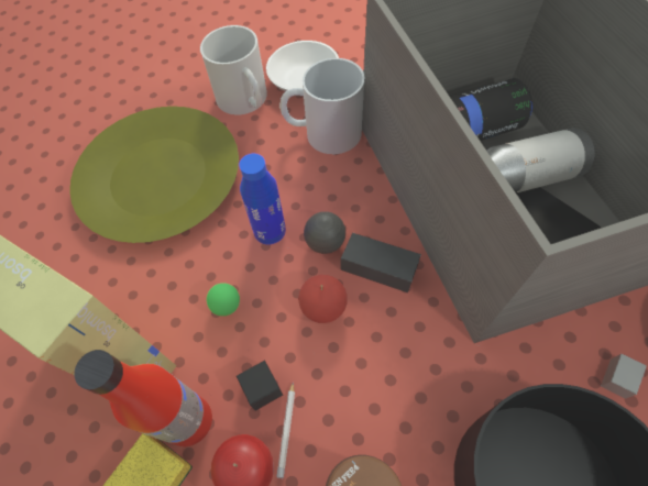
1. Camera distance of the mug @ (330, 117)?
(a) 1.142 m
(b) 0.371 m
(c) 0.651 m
c
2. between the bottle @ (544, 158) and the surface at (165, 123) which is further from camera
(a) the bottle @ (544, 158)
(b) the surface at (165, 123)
b
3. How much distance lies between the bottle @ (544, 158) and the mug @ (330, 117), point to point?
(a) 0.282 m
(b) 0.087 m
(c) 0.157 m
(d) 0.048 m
a
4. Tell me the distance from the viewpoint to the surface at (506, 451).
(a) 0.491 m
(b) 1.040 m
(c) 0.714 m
a
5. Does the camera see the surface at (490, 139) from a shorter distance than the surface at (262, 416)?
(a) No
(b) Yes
a
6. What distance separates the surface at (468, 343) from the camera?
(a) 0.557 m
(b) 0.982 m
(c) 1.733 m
a
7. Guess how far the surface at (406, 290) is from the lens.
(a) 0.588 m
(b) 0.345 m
a
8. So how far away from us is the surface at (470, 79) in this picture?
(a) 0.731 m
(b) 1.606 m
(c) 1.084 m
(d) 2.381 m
a
